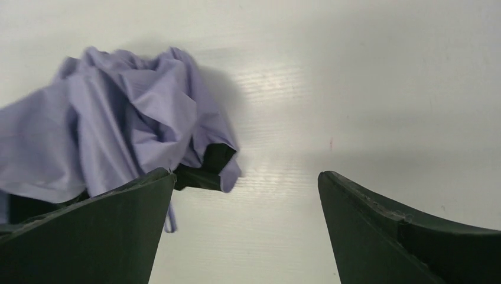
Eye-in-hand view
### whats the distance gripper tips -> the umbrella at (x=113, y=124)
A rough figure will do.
Approx. 13 centimeters

